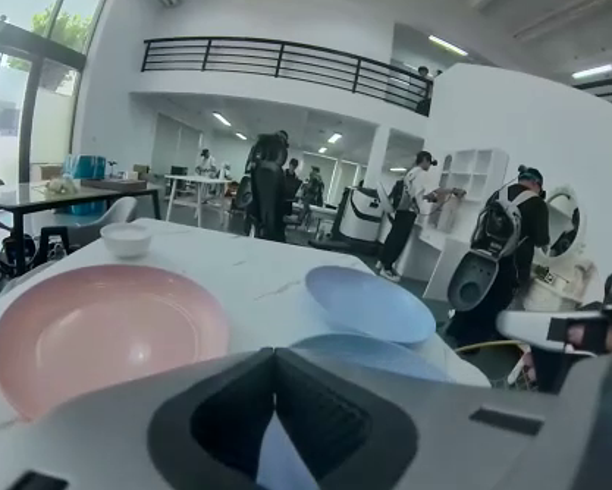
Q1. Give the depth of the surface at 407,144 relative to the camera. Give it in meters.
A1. ~4.503 m

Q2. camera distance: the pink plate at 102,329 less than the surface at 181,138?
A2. yes

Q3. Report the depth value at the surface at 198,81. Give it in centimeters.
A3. ~335.3 cm

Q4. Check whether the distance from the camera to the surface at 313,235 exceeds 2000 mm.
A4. yes

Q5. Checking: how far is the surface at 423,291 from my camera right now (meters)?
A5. ~2.639 m

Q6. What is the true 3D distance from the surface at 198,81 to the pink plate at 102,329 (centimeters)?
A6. ~490.0 cm

